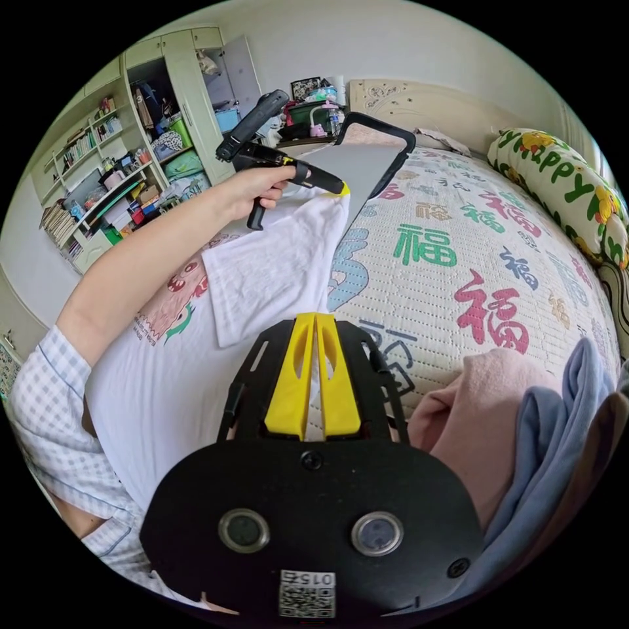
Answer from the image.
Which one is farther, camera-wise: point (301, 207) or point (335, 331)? Point (301, 207)
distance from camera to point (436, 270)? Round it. Roughly 23 centimeters
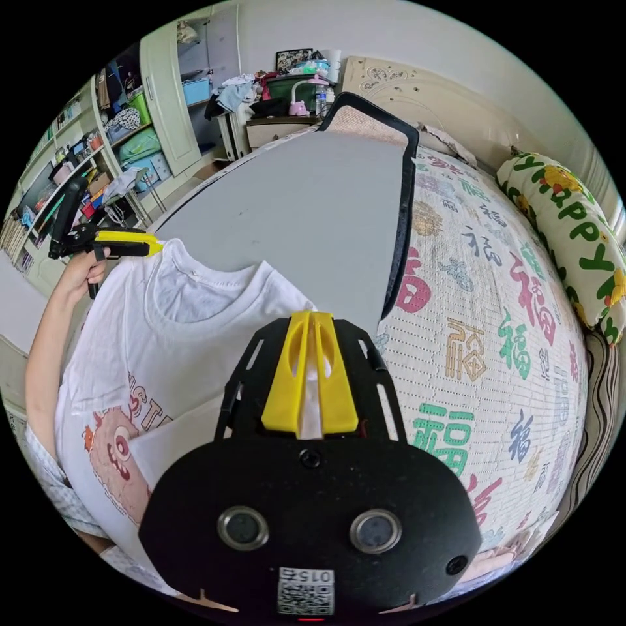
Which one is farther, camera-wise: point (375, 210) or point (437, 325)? Point (375, 210)
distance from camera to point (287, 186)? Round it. Roughly 37 centimeters
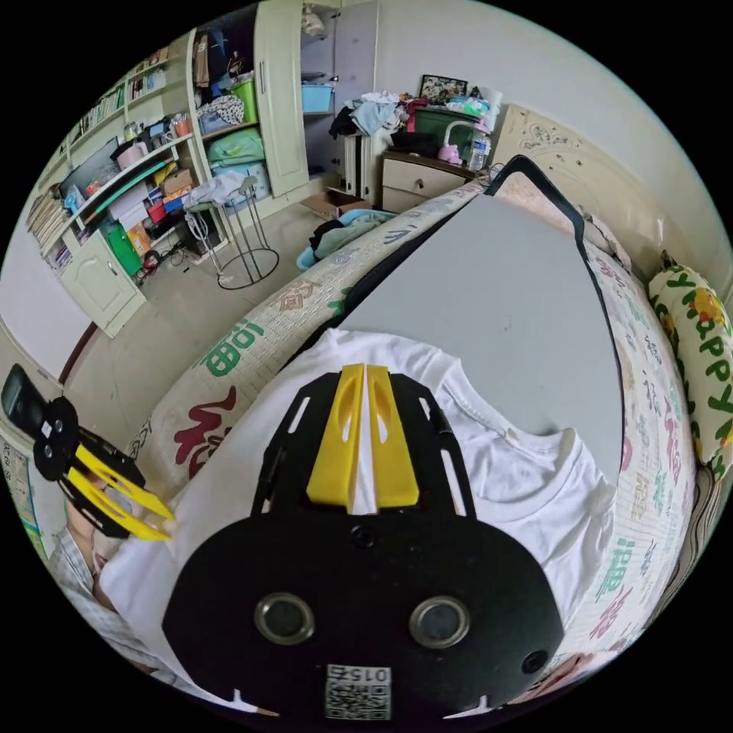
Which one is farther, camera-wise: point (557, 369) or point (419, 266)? Point (419, 266)
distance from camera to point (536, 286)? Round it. Roughly 36 centimeters
